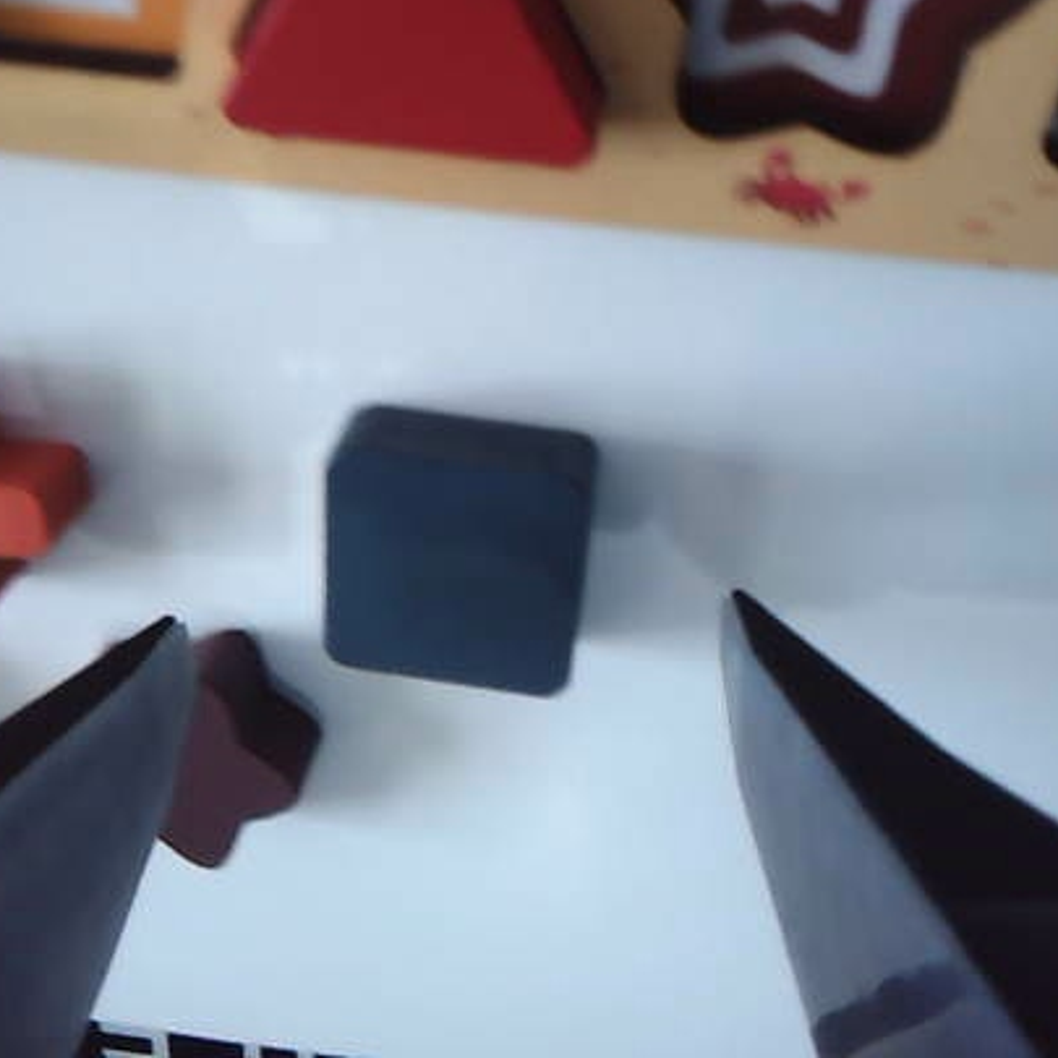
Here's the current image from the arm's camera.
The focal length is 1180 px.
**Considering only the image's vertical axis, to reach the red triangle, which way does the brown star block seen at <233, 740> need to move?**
Up

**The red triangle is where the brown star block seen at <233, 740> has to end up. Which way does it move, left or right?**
Right

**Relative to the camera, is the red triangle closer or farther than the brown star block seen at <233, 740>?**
Closer

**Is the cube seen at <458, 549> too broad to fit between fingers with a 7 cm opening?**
Nope

